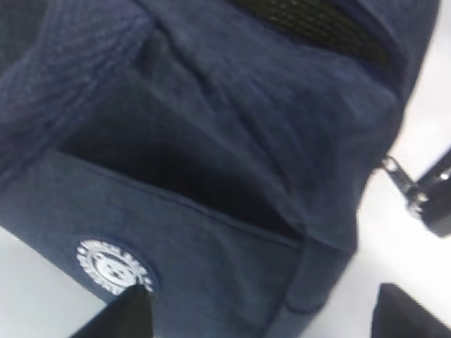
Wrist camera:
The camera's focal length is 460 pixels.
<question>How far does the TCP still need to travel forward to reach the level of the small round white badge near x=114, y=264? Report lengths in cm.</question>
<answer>About 6 cm.</answer>
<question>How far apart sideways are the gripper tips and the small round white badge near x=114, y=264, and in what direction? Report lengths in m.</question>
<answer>Just about 0.06 m to the left.</answer>
